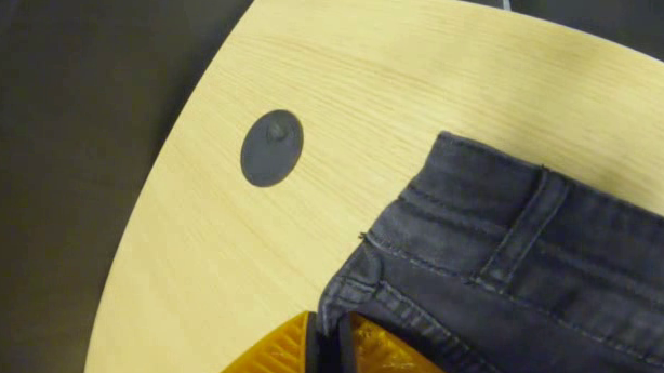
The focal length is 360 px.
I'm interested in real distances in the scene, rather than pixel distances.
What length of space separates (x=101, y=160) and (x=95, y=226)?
0.282 feet

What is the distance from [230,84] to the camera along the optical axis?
10.89 inches

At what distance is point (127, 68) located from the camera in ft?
0.792

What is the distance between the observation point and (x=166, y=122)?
1.007ft

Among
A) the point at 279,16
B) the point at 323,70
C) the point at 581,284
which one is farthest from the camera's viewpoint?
the point at 279,16

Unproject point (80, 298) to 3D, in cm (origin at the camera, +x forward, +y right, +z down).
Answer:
(31.4, -30.1, 15.8)

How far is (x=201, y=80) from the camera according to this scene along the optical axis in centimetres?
30.8

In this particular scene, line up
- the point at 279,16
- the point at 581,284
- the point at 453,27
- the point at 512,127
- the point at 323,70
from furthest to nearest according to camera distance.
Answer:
the point at 279,16, the point at 323,70, the point at 453,27, the point at 512,127, the point at 581,284

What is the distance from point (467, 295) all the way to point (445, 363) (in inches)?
1.38

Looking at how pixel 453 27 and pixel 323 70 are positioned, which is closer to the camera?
pixel 453 27

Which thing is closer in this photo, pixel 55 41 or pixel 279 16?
pixel 55 41

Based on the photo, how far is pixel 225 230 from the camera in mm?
236

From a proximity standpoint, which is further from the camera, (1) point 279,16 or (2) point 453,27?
(1) point 279,16

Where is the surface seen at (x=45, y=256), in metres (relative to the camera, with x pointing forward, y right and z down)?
(0.252, -0.287, 0.084)

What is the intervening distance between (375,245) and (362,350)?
0.193 ft

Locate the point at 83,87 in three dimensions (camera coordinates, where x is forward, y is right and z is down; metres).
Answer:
(0.217, -0.202, -0.090)

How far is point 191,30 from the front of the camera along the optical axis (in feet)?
0.884

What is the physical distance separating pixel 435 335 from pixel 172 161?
10.91 inches

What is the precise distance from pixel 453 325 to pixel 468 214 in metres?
0.053

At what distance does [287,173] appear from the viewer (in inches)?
8.41

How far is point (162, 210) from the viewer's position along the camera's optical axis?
0.961 ft

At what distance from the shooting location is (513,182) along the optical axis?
0.129 metres
